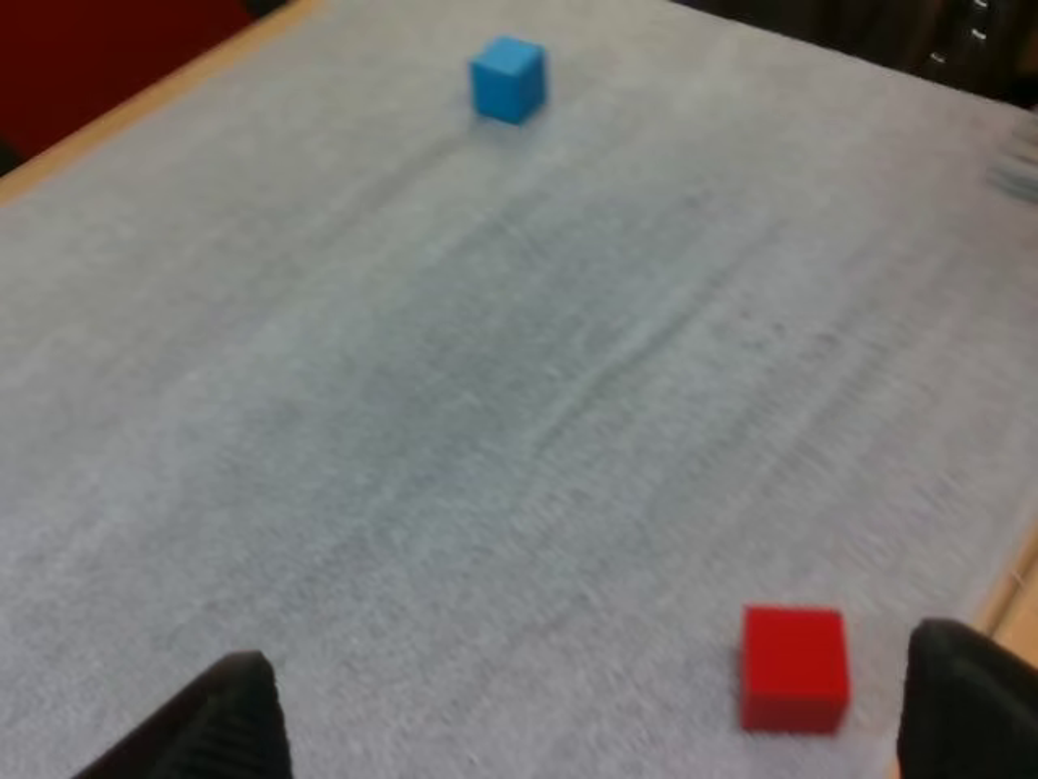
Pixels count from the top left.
Grasp planning: width of the small blue cube near <510, 90>? Answer in meters. Number only.
=> 0.052
open gripper how much for the small red cube near <795, 648>? Answer in meters. Number only.
=> 0.040
For the log: distance between the small red cube near <795, 648> and the small blue cube near <510, 90>? Answer in meters. Number only.
=> 0.449
